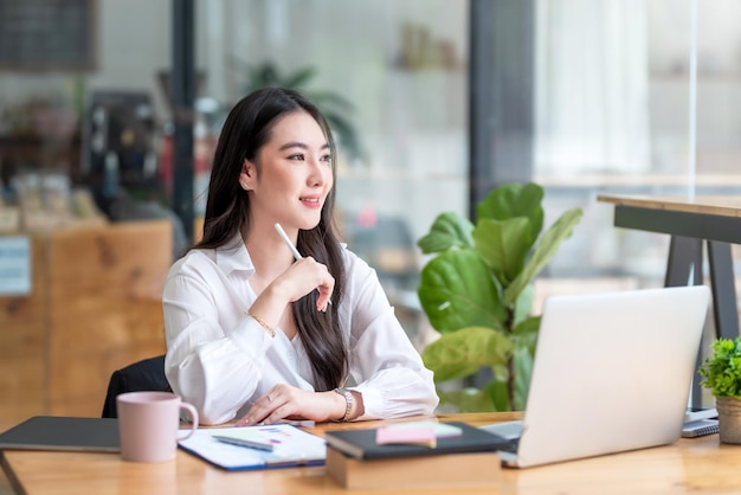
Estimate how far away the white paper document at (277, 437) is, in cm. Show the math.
Edges: (178, 447), (324, 439)
Actual size: about 20.5 cm
Size in the image = sqrt((324 - 178)^2 + (447 - 439)^2) = 146 px
Focal length: about 1770 px
Distance = focal length * actual size / size in the image = 1770 * 20.5 / 146 = 248.5 cm
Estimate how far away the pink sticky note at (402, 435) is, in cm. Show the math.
Edges: (376, 434), (436, 437)
Actual size: about 7.9 cm
Size in the image = sqrt((436 - 376)^2 + (437 - 434)^2) = 60 px
Distance = focal length * actual size / size in the image = 1770 * 7.9 / 60 = 233.1 cm
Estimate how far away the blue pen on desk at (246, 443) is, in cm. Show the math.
Edges: (213, 438), (273, 449)
Actual size: about 8.6 cm
Size in the image = sqrt((273 - 213)^2 + (449 - 438)^2) = 61 px
Distance = focal length * actual size / size in the image = 1770 * 8.6 / 61 = 249.5 cm
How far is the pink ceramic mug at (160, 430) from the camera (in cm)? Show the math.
Edges: (118, 425), (198, 425)
Actual size: about 10.9 cm
Size in the image = 198 - 118 = 80 px
Distance = focal length * actual size / size in the image = 1770 * 10.9 / 80 = 241.2 cm
